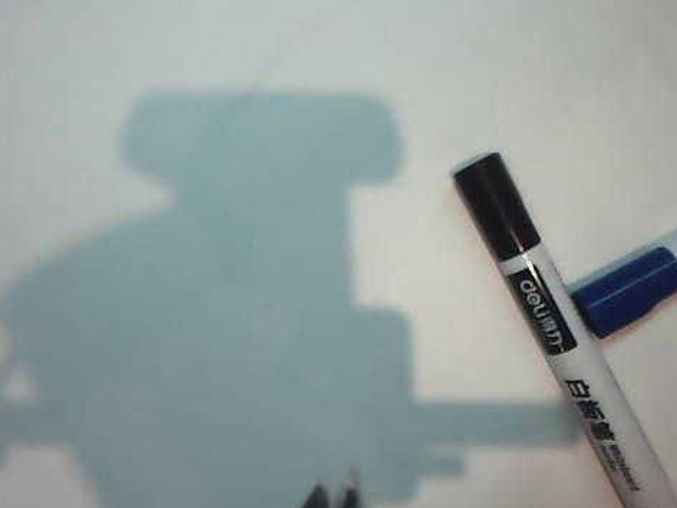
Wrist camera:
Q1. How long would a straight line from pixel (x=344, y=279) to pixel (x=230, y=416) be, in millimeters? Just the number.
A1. 59

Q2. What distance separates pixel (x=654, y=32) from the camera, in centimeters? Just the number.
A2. 19.8

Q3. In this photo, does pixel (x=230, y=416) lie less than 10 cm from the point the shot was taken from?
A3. nope

